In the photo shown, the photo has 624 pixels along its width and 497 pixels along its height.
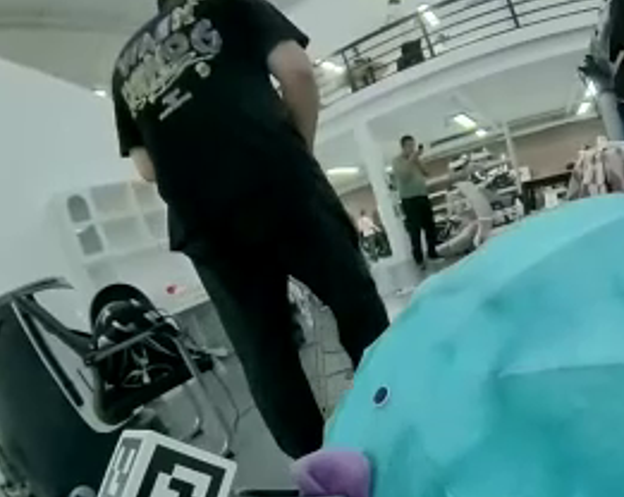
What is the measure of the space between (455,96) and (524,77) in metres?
1.119

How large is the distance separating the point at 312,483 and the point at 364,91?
6.272 metres

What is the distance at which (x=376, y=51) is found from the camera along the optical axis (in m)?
6.160

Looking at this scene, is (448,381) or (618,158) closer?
(448,381)

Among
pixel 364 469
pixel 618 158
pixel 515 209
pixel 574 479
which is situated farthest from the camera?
pixel 515 209

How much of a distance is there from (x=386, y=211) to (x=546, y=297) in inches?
240.43

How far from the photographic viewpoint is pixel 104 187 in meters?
3.421

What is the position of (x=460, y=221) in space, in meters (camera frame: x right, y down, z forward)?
(2.202, -0.501, 5.353)

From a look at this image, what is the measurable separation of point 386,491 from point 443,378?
121 millimetres

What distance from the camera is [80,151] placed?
11.156ft

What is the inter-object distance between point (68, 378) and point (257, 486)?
3.759 ft

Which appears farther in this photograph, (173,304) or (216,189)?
(173,304)

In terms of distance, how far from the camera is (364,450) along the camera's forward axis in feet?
1.126

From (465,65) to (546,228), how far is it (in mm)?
5673

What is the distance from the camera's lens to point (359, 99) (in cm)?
596.5

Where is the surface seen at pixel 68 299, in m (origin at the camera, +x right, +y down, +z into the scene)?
(-1.263, 0.187, 1.773)

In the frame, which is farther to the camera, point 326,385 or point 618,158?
point 326,385

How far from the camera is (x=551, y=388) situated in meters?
0.201

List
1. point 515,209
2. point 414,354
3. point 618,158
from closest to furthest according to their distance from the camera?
point 414,354, point 618,158, point 515,209

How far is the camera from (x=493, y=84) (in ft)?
17.592

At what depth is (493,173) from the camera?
5.268 metres

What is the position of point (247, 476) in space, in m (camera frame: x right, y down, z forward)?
(-0.284, 0.850, 1.215)

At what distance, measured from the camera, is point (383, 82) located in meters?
5.686
